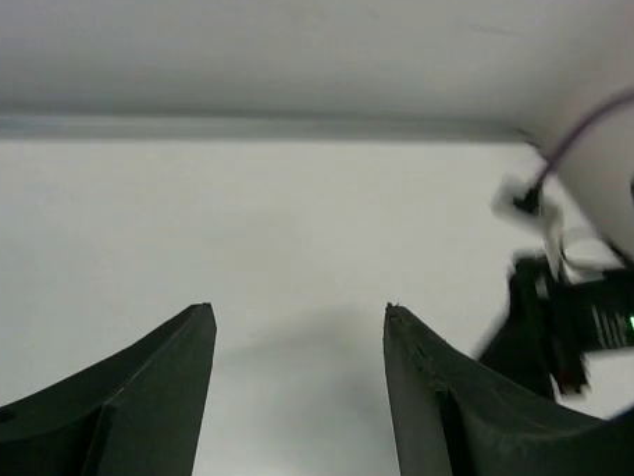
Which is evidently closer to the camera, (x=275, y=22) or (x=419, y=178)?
(x=275, y=22)

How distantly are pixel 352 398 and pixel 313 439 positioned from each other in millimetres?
57

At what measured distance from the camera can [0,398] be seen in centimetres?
36.7

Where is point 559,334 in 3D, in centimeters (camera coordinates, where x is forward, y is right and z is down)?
(37.0, 16.6, 6.6)

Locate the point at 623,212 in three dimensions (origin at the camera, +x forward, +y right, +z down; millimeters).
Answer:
(949, 538, -45)

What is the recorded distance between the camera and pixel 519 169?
87.4 centimetres

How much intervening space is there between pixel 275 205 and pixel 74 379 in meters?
0.50

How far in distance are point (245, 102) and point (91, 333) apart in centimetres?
34.7

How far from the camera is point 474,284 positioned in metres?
0.66

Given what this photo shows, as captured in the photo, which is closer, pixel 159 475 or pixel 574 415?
pixel 574 415

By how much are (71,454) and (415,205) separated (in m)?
0.65

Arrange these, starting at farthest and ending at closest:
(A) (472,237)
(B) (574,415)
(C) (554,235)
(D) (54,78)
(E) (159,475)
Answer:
(A) (472,237) → (D) (54,78) → (C) (554,235) → (E) (159,475) → (B) (574,415)

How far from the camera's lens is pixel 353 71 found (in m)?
0.69

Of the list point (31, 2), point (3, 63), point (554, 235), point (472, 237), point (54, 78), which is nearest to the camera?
point (554, 235)

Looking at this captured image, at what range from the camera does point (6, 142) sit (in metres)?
0.50

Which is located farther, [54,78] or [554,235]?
[54,78]

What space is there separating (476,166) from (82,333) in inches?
24.02

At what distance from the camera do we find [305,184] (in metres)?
0.63

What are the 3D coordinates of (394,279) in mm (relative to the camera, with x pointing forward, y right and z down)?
(601, 85, 45)

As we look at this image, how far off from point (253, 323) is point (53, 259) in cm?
17.6

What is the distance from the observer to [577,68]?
2.972 ft

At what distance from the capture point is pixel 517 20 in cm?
74.1

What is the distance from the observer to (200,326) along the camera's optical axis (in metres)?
0.14
